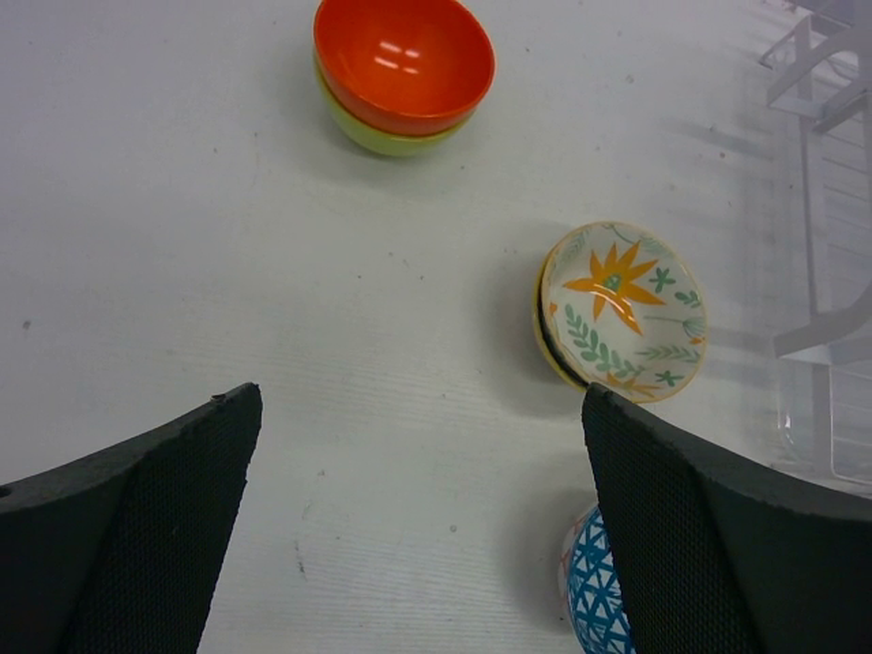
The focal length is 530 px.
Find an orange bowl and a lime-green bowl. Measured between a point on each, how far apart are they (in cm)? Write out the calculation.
Orange bowl: pixel (410, 64), depth ≈ 36.0 cm
Lime-green bowl: pixel (386, 143), depth ≈ 33.8 cm
Offset across the image ≈ 6.4 cm
Depth offset = 36.0 − 33.8 = 2.2 cm
Straight-line distance = √(offset across the image² + depth offset²) = √(6.4² + 2.2²) = 6.8 cm
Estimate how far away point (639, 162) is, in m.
0.450
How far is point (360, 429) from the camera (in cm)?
34.2
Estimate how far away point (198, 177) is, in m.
0.348
